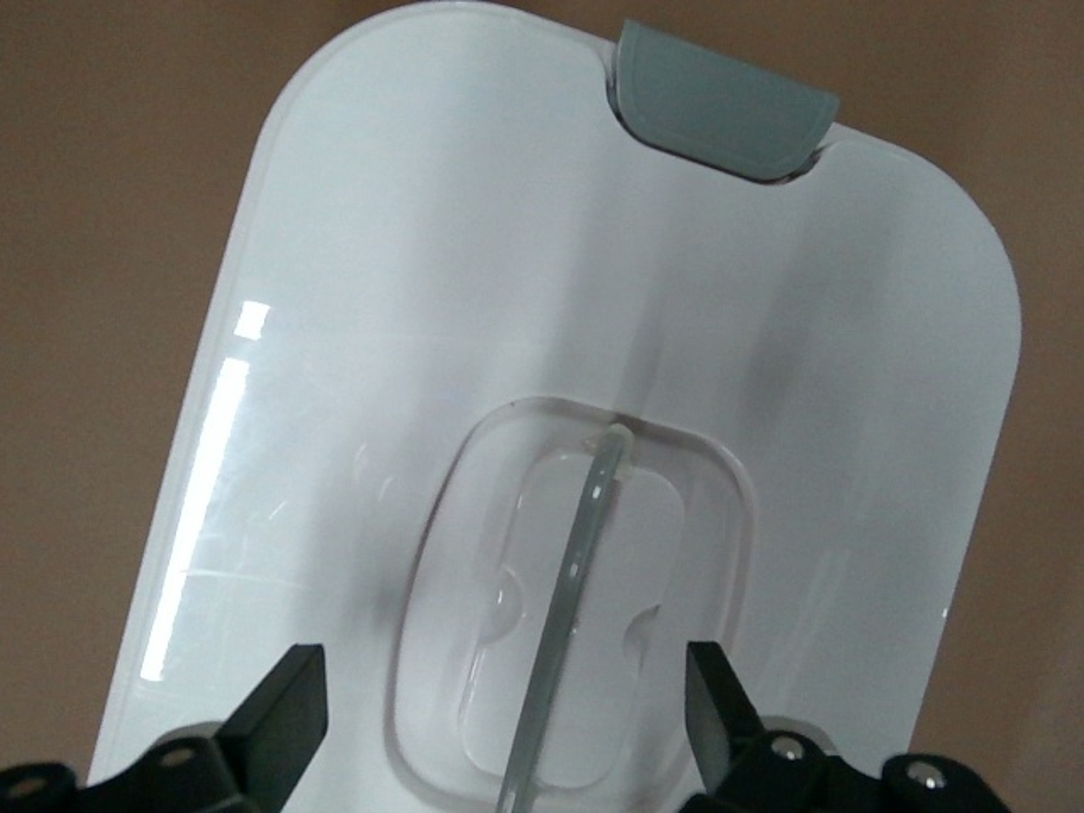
approx. length of the grey clip at x=695, y=102 (cm) = 6
the grey clip at x=695, y=102 measured width (cm) = 3
depth reading for the grey clip at x=695, y=102 (cm) = 19
